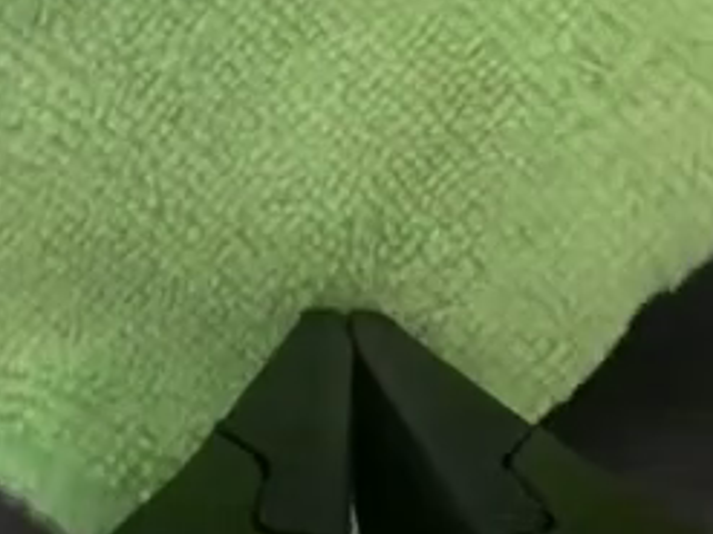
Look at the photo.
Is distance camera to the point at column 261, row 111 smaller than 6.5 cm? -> No.
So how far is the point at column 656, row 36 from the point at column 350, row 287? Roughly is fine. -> 4 cm.
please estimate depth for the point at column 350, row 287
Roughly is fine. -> 11 cm.
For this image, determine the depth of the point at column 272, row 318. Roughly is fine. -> 11 cm.
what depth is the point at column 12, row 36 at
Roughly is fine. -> 9 cm.
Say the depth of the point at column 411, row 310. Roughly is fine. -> 11 cm.
